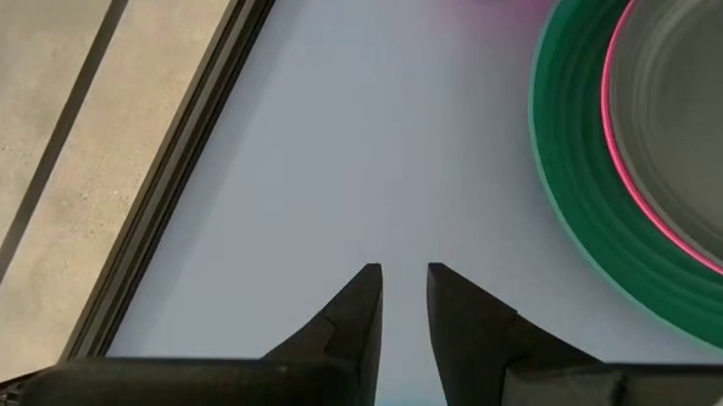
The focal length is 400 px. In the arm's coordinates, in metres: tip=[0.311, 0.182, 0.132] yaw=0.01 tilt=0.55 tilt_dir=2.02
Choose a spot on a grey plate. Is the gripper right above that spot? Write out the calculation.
Grey plate: at (680, 95)
Going straight down, the gripper lands at: (440, 271)
Error right in the picture ~ 0.122 m
Error up in the picture ~ 0.085 m
Picture right, in the arm's axes = (cos(yaw), sin(yaw)) = (cos(0.01), sin(0.01)) = (1.000, 0.010)
Picture up, in the arm's axes = (-sin(yaw), cos(yaw)) = (-0.010, 1.000)
Move = error right * picture right + error up * picture up = 0.122 * (1.000, 0.010) + 0.085 * (-0.010, 1.000) = (0.121, 0.086) m
New position = tip + move = (0.311, 0.182) + (0.121, 0.086) = (0.432, 0.268) m
Distance to move = sqrt(0.121**2 + 0.086**2) = 0.148 m
Lined up (within 0.02 m)? 0.148 >= 0.02, so no
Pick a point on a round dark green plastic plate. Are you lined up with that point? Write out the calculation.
Round dark green plastic plate: at (688, 295)
Going straight down, the gripper lands at: (440, 271)
Error right in the picture ~ 0.118 m
Error up in the picture ~ -0.011 m
Picture right, in the arm's axes = (cos(yaw), sin(yaw)) = (cos(0.01), sin(0.01)) = (1.000, 0.010)
Picture up, in the arm's axes = (-sin(yaw), cos(yaw)) = (-0.010, 1.000)
Move = error right * picture right + error up * picture up = 0.118 * (1.000, 0.010) + (-0.011) * (-0.010, 1.000) = (0.118, -0.010) m
New position = tip + move = (0.311, 0.182) + (0.118, -0.010) = (0.429, 0.172) m
Distance to move = sqrt(0.118**2 + (-0.010)**2) = 0.118 m
Lined up (within 0.02 m)? 0.118 >= 0.02, so no
